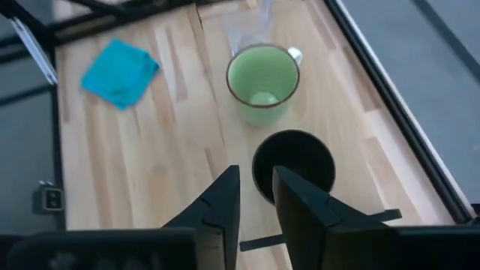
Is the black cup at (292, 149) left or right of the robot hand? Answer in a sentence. Relative to the gripper, the black cup at (292, 149) is on the right.
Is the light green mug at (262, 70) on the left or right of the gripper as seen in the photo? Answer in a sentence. Relative to the gripper, the light green mug at (262, 70) is on the right.
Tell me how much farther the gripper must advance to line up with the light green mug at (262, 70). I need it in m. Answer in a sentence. The remaining forward travel before the fingers are even with the light green mug at (262, 70) is 0.246m.
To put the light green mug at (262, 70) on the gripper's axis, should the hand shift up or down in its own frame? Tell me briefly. It's up in the gripper's frame.
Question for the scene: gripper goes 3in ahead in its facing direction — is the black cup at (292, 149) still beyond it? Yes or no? yes
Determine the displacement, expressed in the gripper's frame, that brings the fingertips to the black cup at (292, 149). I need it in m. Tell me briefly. Shift 0.045m right, 0.048m down and 0.139m forward.
